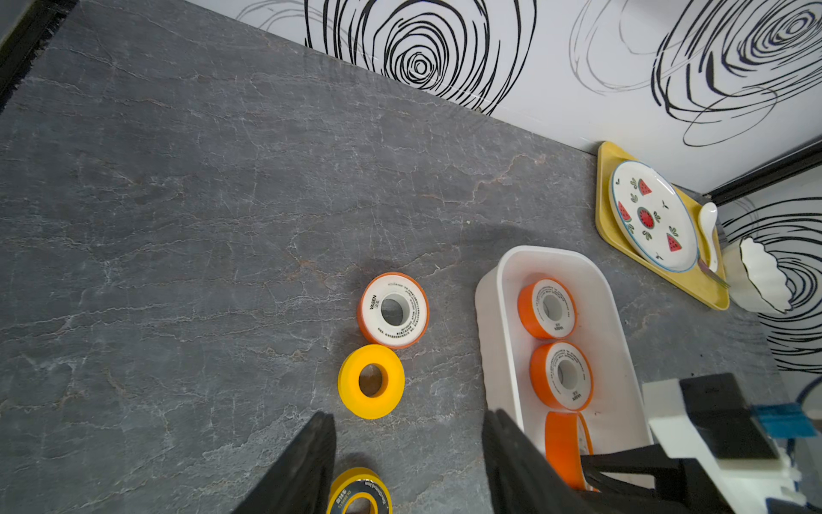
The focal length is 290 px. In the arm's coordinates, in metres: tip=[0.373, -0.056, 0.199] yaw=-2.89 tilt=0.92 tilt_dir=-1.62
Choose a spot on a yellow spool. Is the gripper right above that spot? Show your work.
Yellow spool: at (369, 407)
Spot straight below the gripper: (333, 400)
Error right in the picture ≈ 0.028 m
Error up in the picture ≈ -0.005 m
Picture right, in the arm's axes = (cos(yaw), sin(yaw)) = (cos(-2.89), sin(-2.89)) = (-0.969, -0.249)
Picture up, in the arm's axes = (-sin(yaw), cos(yaw)) = (0.249, -0.969)
Move = error right * picture right + error up * picture up = 0.028 * (-0.969, -0.249) + (-0.005) * (0.249, -0.969) = (-0.028, -0.002) m
New position = tip + move = (0.373, -0.056) + (-0.028, -0.002) = (0.345, -0.058) m
Length of the move = sqrt((-0.028)^2 + (-0.002)^2) = 0.028 m
Lined up (within 0.02 m)? 0.028 >= 0.02, so no
